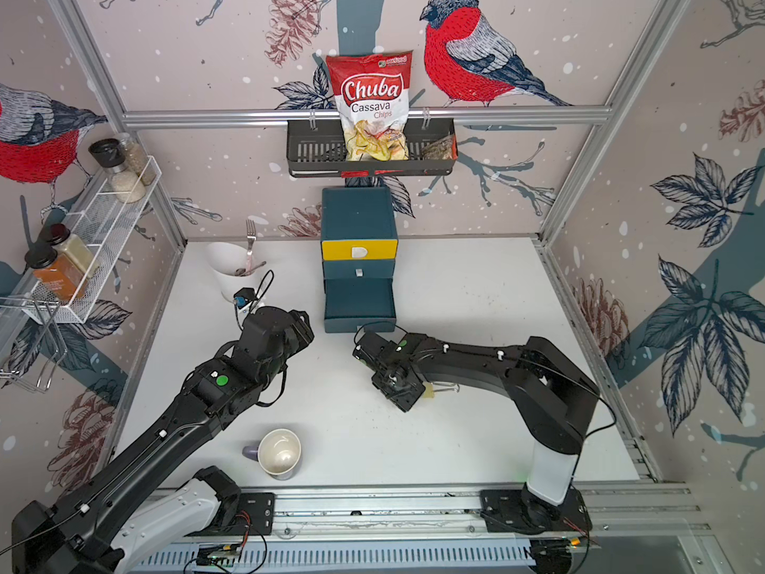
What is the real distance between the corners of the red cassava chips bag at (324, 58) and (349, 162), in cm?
21.9
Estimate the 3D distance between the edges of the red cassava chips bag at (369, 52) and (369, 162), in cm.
22.4
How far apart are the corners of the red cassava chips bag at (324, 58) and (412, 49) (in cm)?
18.7
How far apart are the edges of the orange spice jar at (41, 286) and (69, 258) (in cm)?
6.2
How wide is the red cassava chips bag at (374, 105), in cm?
16.2
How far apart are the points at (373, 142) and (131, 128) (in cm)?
60.4
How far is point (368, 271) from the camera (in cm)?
100.1
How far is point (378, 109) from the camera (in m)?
0.84
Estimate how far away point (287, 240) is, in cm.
126.2
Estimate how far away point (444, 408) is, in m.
0.88
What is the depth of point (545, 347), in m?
0.52
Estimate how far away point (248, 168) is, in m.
1.10
